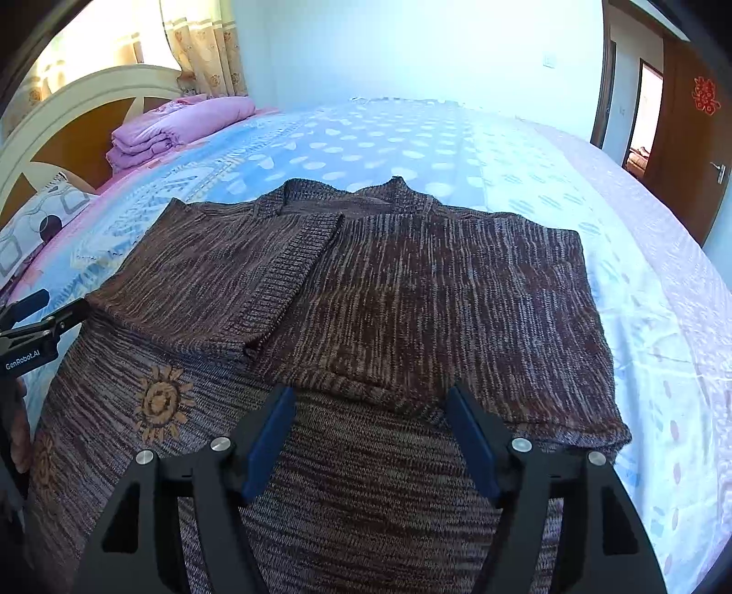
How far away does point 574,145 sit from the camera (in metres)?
0.558

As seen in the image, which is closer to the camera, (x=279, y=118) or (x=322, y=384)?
(x=322, y=384)

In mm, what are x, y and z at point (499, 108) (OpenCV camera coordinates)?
(898, -1430, 1399)

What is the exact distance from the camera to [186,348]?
0.441 feet

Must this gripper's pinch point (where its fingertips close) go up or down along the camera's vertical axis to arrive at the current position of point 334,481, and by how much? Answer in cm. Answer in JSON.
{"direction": "down", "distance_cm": 3.1}

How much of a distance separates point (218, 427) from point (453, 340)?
12.4 cm

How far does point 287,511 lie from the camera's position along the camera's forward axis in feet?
0.290

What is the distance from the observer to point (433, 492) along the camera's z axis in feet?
0.306

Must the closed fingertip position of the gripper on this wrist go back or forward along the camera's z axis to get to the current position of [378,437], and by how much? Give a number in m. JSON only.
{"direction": "back", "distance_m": 0.019}

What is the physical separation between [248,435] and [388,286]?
11.2 centimetres

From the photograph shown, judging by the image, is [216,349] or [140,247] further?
[140,247]

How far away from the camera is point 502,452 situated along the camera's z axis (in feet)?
0.222

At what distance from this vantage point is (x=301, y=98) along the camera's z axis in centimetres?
166.5

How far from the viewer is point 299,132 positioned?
48.6 centimetres

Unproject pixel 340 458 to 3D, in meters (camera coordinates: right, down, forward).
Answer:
(-0.012, 0.059, 0.104)

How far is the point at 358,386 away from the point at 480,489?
0.229 ft

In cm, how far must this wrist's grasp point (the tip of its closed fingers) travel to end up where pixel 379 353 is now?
1.9

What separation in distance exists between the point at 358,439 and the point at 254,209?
0.251 metres

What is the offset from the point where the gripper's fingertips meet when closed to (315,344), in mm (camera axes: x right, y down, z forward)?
(-28, -21, 11)

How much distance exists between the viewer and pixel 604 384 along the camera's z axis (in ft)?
0.345

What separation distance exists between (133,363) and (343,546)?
0.173 m

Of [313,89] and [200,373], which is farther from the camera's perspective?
[313,89]

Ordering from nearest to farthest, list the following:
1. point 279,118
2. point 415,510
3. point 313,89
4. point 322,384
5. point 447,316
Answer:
point 415,510 → point 322,384 → point 447,316 → point 279,118 → point 313,89

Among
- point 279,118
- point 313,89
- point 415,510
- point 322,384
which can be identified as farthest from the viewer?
point 313,89

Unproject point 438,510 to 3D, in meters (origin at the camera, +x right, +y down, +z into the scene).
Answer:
(0.027, 0.077, 0.088)

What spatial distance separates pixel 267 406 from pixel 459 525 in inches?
3.42

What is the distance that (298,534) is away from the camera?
0.270 feet
